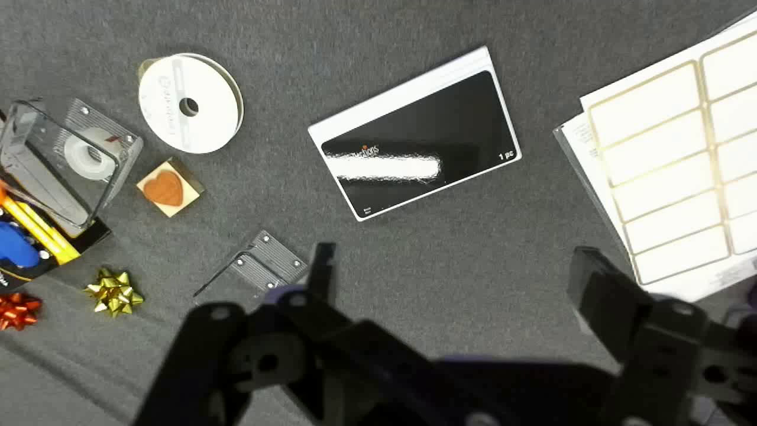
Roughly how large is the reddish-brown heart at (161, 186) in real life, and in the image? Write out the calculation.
True span ~ 4.0 cm
Opposite edges: (146, 184), (183, 190)
Apparent span = sqrt((183 - 146)**2 + (190 - 184)**2) = 37 px
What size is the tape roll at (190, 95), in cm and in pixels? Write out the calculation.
True span ~ 10.2 cm
Opposite edges: (139, 103), (242, 103)
Apparent span = 242 - 139 = 103 px
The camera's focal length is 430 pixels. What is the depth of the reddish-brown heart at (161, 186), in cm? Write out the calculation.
Distance = focal length * true span / apparent span = 430 * 4.0 / 37 = 46.5 cm
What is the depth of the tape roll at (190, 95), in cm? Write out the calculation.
Distance = focal length * true span / apparent span = 430 * 10.2 / 103 = 42.6 cm
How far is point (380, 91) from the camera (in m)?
0.452
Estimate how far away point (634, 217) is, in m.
0.518
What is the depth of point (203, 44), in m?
0.431
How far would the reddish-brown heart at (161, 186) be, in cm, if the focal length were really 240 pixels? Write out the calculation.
Distance = focal length * true span / apparent span = 240 * 4.0 / 37 = 25.9 cm
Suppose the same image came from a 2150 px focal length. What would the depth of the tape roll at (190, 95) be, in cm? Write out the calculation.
Distance = focal length * true span / apparent span = 2150 * 10.2 / 103 = 212.9 cm
